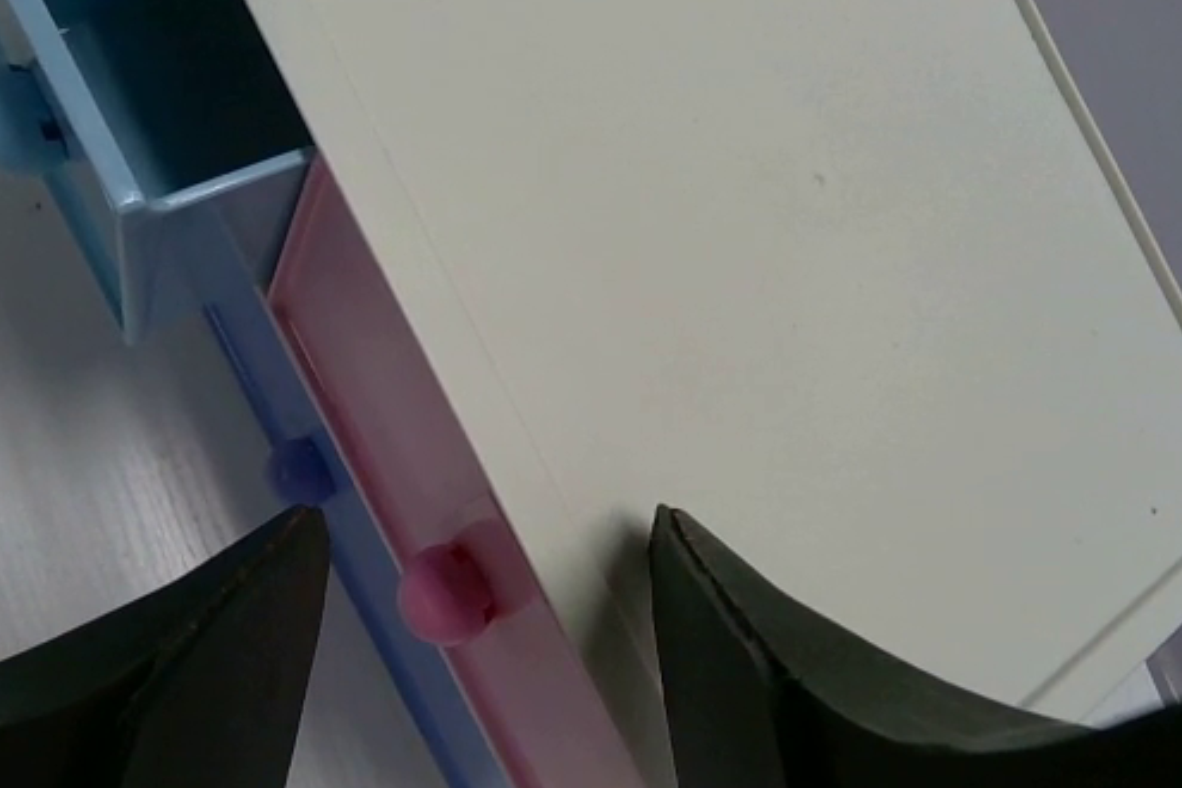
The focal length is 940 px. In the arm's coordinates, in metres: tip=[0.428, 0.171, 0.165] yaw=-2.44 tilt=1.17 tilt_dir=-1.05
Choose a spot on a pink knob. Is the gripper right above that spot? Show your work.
Pink knob: at (447, 583)
Where the gripper would land: (486, 531)
Offset right in the image: about 0.002 m
Offset up in the image: about -0.007 m
Image right, in the arm's axes = (cos(yaw), sin(yaw)) = (cos(-2.44), sin(-2.44)) = (-0.764, -0.645)
Image up, in the arm's axes = (-sin(yaw), cos(yaw)) = (0.645, -0.764)
Move = offset right * image right + offset up * image up = 0.002 * (-0.764, -0.645) + (-0.007) * (0.645, -0.764) = (-0.006, 0.004) m
Goal = tip + move = (0.428, 0.171) + (-0.006, 0.004) = (0.422, 0.175) m
Length of the move = sqrt((-0.006)^2 + 0.004^2) = 0.007 m
Lined up (within 0.02 m)? 0.007 < 0.02, so yes
